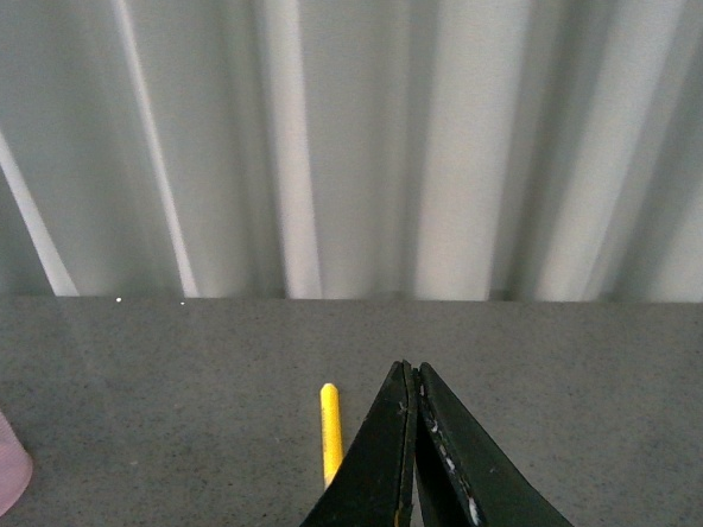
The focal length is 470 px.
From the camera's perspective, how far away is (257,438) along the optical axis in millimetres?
410

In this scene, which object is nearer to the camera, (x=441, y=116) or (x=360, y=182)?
(x=441, y=116)

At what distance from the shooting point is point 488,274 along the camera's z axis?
58.1 centimetres

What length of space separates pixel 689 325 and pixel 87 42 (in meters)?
0.731

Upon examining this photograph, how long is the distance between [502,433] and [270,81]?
1.300 ft

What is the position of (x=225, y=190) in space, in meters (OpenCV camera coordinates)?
(-0.147, -0.085, 0.554)

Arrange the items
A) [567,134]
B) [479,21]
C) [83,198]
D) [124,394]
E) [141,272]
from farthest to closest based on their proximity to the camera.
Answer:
[141,272] → [83,198] → [567,134] → [124,394] → [479,21]

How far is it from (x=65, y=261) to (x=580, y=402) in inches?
23.29

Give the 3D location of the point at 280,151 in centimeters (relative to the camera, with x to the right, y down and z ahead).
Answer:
(-7.3, -11.7, 49.6)

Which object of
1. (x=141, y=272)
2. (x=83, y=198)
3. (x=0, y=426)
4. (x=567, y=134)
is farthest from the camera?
(x=141, y=272)

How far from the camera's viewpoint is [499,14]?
1.360 ft

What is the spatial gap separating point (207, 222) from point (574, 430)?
1.450 ft

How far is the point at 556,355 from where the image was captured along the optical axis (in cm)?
49.8

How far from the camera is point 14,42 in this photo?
1.484 ft

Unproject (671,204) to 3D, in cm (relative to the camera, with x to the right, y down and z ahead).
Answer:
(38.2, -7.0, 55.2)

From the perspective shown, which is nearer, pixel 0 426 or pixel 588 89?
pixel 0 426

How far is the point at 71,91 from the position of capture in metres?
0.500

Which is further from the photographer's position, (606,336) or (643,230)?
(643,230)

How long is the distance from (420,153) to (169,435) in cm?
37.5

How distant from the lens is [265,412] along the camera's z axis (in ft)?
1.431

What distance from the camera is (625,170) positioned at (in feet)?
1.569

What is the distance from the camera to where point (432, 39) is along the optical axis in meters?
0.450

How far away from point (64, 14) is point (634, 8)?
53.3 centimetres
